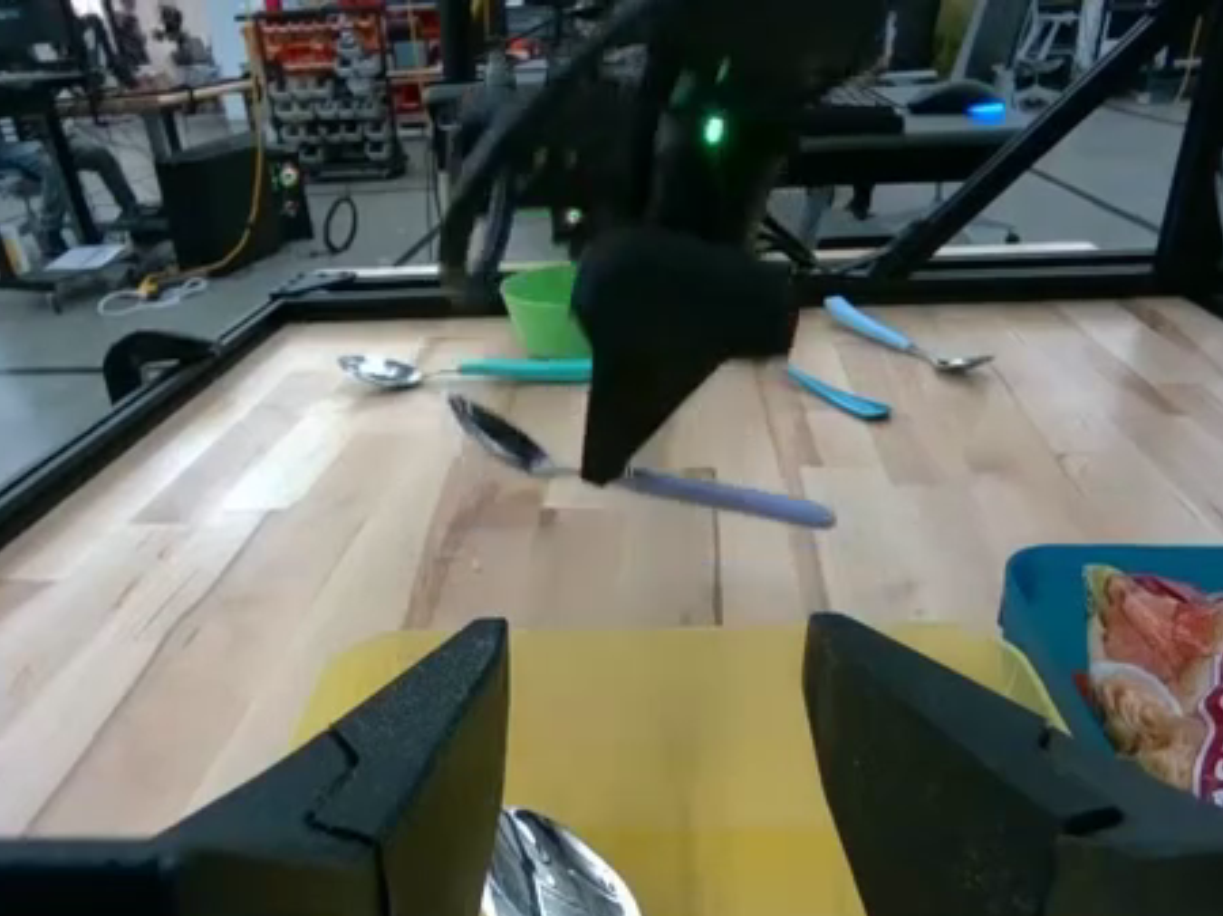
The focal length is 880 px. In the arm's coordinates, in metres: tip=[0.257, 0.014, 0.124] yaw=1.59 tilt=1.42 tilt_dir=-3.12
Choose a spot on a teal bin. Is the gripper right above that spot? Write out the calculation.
Teal bin: pixel (1050, 588)
Spot straight below the gripper: below the image
Gap right in the image ≈ 0.126 m
Gap up in the image ≈ 0.131 m
Image right, in the arm's axes = (cos(yaw), sin(yaw)) = (cos(1.59), sin(1.59)) = (-0.019, 1.000)
Image up, in the arm's axes = (-sin(yaw), cos(yaw)) = (-1.000, -0.019)
Move = gap right · image right + gap up · image up = 0.126 · (-0.019, 1.000) + 0.131 · (-1.000, -0.019) = (-0.133, 0.124) m
Target = tip + move = (0.257, 0.014) + (-0.133, 0.124) = (0.124, 0.138) m
Distance to move = √((-0.133)² + 0.124²) = 0.182 m
Lined up (within 0.02 m)? 0.182 ≥ 0.02, so no
